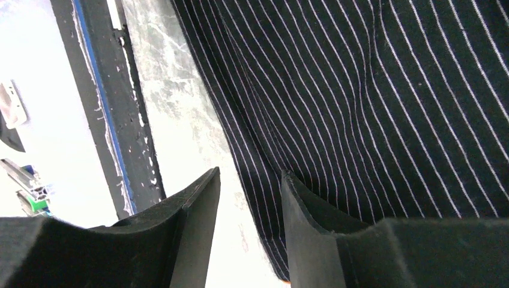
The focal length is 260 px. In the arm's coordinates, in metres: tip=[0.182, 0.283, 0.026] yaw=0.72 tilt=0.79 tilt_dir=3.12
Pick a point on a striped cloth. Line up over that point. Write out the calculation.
Striped cloth: at (358, 85)
Where the gripper would land: (255, 171)
Gap right in the picture: about 0.049 m
Gap up in the picture: about 0.053 m
Picture right, in the arm's axes = (cos(yaw), sin(yaw)) = (cos(0.72), sin(0.72)) = (0.752, 0.659)
Picture up, in the arm's axes = (-sin(yaw), cos(yaw)) = (-0.659, 0.752)
Move = gap right * picture right + gap up * picture up = 0.049 * (0.752, 0.659) + 0.053 * (-0.659, 0.752) = (0.002, 0.072) m
Target = tip + move = (0.182, 0.283) + (0.002, 0.072) = (0.184, 0.355) m
Distance to move = sqrt(0.002^2 + 0.072^2) = 0.072 m
Lined up already (within 0.02 m)? 0.072 >= 0.02, so no
